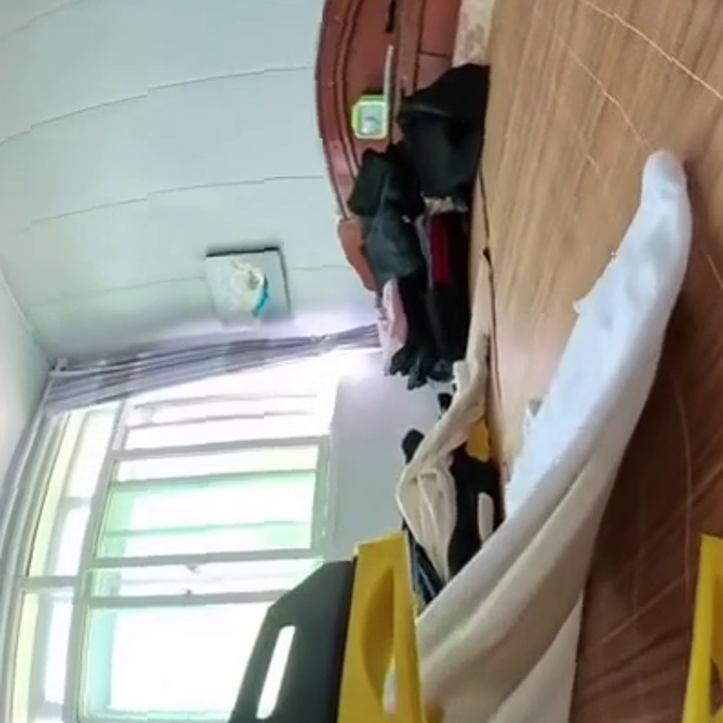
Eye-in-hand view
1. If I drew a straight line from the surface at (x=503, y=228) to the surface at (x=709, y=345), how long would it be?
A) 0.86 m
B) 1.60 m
A
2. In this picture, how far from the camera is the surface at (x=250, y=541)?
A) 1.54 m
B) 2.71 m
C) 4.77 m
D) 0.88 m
B
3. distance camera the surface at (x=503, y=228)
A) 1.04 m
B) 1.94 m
A
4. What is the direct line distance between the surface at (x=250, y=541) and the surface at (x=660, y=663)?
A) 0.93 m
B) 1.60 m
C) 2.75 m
C
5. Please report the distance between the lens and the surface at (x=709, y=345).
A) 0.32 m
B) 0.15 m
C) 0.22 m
C
